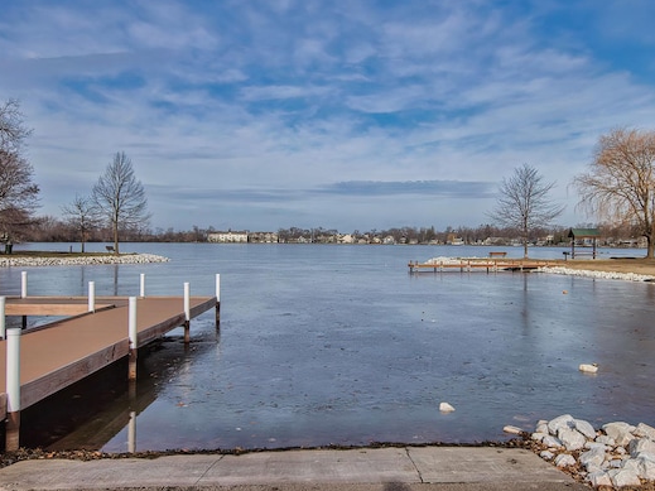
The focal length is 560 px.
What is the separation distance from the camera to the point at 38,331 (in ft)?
34.8

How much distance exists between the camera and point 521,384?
8.87 m

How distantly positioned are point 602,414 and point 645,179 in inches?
1585

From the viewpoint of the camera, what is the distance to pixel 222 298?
21283 millimetres

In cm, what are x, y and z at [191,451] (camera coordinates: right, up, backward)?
(-141, -213, -588)

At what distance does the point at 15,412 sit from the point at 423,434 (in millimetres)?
4464

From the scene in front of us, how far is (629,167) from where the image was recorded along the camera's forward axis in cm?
4178

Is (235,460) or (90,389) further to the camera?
(90,389)

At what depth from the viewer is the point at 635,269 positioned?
35863 millimetres

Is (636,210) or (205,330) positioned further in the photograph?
(636,210)

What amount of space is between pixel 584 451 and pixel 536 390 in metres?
3.04

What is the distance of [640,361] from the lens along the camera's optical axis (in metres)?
10.4

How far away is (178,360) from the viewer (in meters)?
11.3

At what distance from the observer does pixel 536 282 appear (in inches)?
1191

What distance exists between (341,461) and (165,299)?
1210 centimetres

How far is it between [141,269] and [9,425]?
3612 centimetres

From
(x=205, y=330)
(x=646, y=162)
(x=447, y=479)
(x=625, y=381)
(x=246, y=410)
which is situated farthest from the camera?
(x=646, y=162)

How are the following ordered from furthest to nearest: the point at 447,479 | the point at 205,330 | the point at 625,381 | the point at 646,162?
the point at 646,162 → the point at 205,330 → the point at 625,381 → the point at 447,479

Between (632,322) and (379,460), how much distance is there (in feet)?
42.1

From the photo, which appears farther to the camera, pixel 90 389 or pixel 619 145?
pixel 619 145

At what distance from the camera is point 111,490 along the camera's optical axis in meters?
4.54

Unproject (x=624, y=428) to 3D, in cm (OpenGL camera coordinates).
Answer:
(322, -199, -596)

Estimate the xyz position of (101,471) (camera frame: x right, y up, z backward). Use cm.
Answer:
(-198, -199, -502)
